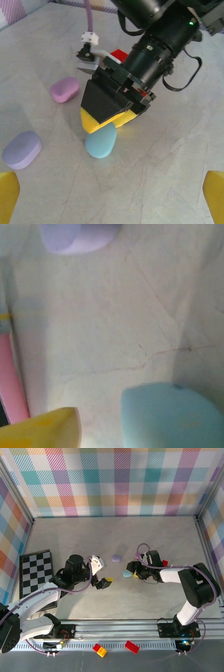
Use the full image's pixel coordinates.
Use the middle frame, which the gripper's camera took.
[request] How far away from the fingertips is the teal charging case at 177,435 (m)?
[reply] 0.010 m away.
